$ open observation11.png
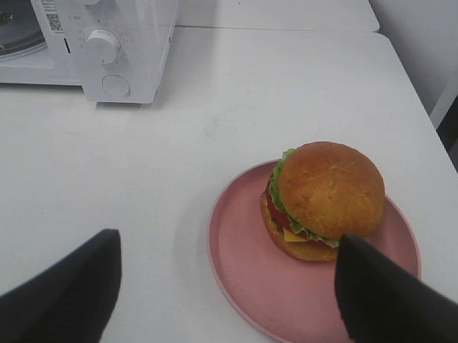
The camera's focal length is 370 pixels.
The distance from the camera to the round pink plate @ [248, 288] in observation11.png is 34.8 cm.
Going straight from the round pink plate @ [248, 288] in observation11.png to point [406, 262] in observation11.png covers 14.7 cm.
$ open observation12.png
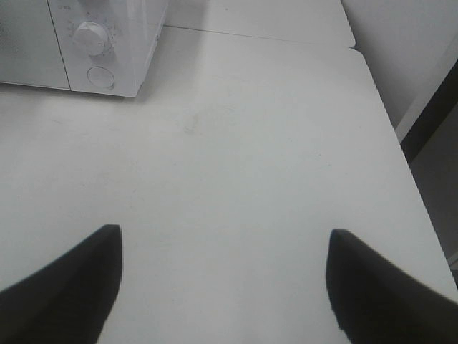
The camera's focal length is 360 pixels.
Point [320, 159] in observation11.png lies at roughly 32.8 cm from the camera.
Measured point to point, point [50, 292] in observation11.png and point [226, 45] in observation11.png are 60.8 cm apart.
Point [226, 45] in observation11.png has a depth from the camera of 63.6 cm.
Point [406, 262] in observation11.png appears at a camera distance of 34.8 cm.
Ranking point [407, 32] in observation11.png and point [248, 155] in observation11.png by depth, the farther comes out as point [407, 32] in observation11.png.
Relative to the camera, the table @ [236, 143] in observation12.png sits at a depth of 48.6 cm.
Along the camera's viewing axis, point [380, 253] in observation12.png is 39.4 cm out.
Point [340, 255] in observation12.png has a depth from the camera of 11.3 cm.
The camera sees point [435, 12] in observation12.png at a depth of 54.8 cm.
